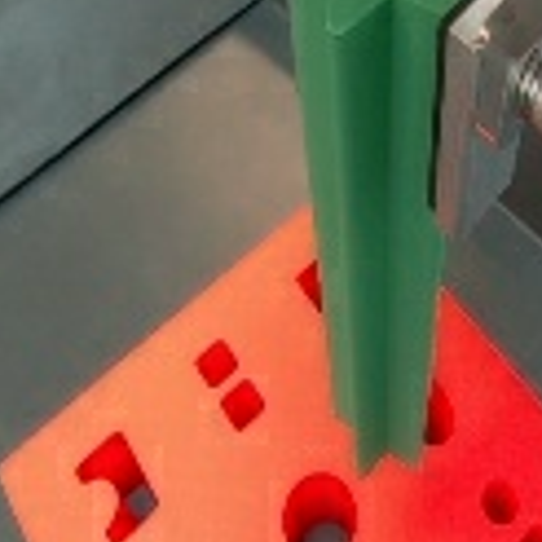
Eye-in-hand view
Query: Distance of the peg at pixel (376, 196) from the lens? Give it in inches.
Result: 5.7 in
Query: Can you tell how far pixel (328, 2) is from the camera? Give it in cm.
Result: 12.6 cm
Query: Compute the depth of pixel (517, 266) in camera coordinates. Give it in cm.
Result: 44.3 cm
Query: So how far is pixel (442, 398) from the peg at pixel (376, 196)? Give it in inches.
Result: 9.3 in
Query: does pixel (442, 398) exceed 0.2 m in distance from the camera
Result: Yes
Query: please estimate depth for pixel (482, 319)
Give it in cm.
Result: 42.8 cm
